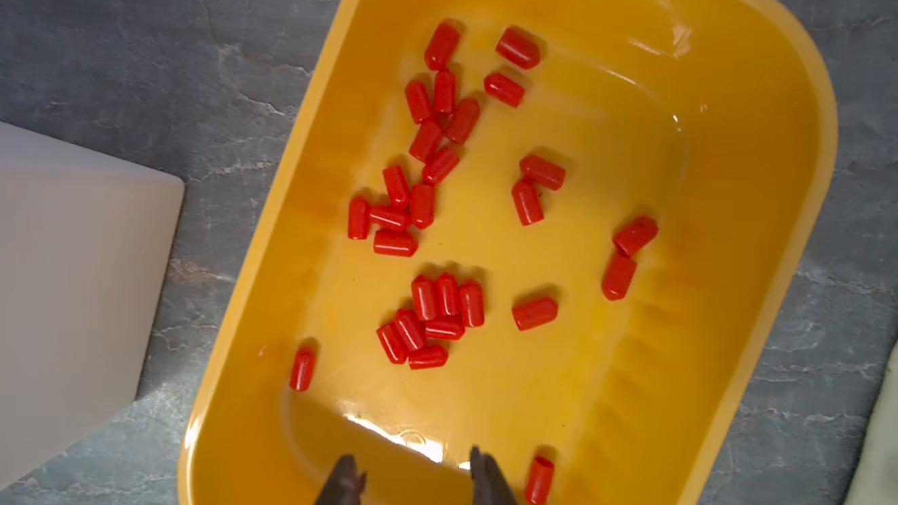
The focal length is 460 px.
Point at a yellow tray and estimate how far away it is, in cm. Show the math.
Location: (778, 42)
Edges: (266, 205), (747, 383)
Size in the image = sqrt((747 - 266)**2 + (383 - 205)**2) = 513 px
Physical size ~ 16.8 cm
Depth = focal length * physical size / size in the image = 460 * 16.8 / 513 = 15.1 cm
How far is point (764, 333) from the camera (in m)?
0.15
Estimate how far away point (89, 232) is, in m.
0.17
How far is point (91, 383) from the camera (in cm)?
19.1
